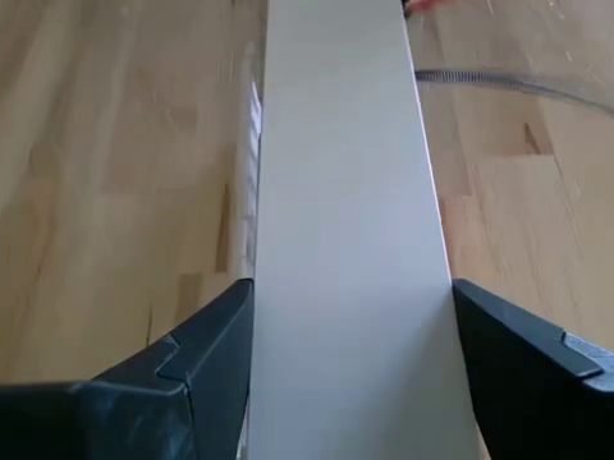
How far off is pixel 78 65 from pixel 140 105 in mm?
50

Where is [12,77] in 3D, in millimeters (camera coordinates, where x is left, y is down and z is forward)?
(162, -84, 232)

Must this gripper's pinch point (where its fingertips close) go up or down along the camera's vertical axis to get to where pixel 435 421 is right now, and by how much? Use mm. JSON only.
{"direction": "down", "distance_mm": 21}

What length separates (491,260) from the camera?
0.174m

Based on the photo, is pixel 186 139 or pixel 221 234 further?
pixel 186 139

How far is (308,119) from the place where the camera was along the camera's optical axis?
13.0cm

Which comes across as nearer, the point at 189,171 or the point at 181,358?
the point at 181,358

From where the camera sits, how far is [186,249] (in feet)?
0.600

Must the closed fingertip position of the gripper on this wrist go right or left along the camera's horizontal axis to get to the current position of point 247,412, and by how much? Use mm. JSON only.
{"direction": "left", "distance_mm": 26}

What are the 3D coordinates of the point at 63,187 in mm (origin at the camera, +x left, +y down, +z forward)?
(116, -20, 200)

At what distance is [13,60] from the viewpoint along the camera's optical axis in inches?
9.34

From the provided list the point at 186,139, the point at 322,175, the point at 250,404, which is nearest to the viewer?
the point at 250,404

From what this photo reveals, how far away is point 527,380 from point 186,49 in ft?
0.765

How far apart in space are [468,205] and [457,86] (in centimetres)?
7.0

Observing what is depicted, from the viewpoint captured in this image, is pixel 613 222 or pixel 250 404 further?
pixel 613 222

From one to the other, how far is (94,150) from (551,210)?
0.219 metres

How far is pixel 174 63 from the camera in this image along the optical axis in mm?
230

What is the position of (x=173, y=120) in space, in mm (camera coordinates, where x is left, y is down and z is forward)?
(68, -56, 214)

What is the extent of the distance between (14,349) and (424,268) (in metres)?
0.164

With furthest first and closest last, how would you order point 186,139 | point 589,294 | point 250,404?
point 186,139 > point 589,294 > point 250,404

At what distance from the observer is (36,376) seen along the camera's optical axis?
0.163 metres

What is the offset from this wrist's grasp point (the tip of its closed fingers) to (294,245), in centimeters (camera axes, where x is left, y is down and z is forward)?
(1.7, -1.5, 0.0)

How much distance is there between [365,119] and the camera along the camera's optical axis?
12.9 cm

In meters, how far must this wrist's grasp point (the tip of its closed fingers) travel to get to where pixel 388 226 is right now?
0.021

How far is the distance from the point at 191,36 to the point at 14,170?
11.7 centimetres

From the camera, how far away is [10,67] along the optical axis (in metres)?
0.235

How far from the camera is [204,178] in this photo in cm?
19.8
